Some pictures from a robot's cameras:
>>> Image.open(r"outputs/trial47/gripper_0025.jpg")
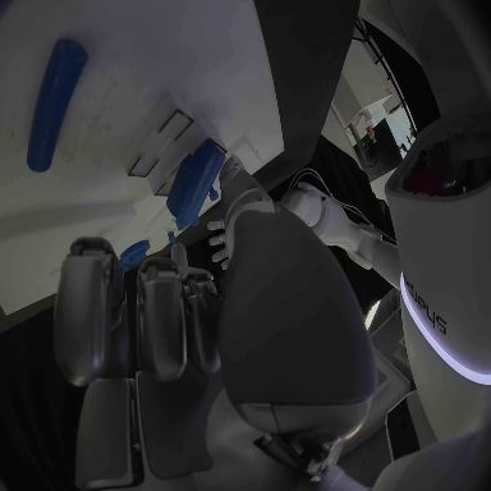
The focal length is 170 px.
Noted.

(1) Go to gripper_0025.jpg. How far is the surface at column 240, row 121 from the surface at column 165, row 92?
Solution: Looks like 0.089m.
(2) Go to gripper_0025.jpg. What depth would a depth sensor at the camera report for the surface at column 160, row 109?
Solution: I'd say 0.084m.
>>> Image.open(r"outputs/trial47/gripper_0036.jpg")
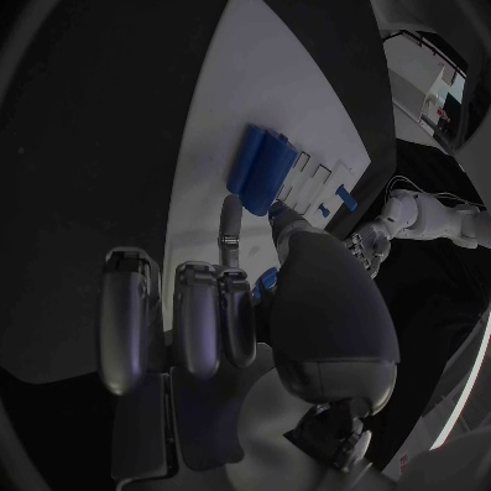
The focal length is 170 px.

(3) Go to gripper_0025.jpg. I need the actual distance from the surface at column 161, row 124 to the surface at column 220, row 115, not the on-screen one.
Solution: Estimated: 0.053m.
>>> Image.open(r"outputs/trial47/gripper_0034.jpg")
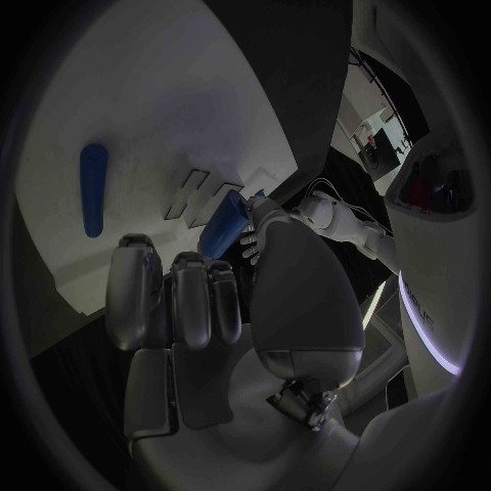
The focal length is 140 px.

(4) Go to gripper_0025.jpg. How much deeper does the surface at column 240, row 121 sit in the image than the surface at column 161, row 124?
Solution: It's 0.060m deeper.
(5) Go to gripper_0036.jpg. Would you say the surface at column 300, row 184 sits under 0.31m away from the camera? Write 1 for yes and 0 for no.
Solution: 1
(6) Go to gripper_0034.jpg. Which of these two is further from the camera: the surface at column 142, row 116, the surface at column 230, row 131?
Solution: That's the surface at column 230, row 131.
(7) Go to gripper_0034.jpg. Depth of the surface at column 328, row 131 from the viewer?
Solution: Somewhere near 0.203m.
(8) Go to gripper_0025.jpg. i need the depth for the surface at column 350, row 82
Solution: Depth: 1.024m.
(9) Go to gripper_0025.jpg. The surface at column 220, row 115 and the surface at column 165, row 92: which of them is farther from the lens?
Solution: The surface at column 220, row 115 sits farther back.
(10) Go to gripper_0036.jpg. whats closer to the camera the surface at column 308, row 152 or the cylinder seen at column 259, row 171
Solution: The cylinder seen at column 259, row 171 is the nearer one.
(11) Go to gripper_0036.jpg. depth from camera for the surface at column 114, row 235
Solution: Depth: 0.115m.
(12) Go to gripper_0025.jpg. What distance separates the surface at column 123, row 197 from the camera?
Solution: It's roughly 0.130m from the lens.
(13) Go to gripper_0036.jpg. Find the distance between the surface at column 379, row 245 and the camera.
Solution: I'd estimate 0.352m.
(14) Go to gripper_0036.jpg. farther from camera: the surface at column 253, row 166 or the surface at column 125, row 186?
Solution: The more distant is the surface at column 253, row 166.
